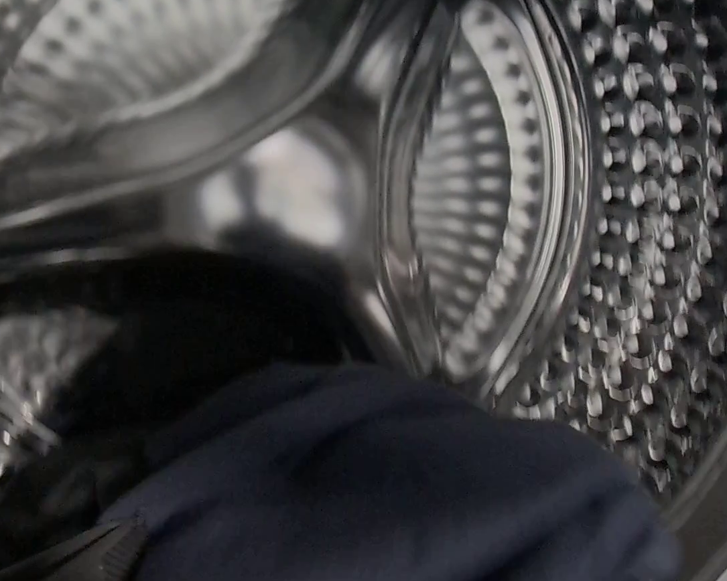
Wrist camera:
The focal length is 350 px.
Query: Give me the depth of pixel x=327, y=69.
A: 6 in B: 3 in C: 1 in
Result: A
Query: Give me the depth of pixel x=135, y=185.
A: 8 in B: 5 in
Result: B
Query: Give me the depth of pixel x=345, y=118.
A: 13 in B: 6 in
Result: B
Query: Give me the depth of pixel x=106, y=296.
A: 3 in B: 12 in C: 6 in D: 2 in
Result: C
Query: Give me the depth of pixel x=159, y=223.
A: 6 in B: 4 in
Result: A
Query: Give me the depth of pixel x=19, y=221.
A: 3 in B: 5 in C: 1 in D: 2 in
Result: B
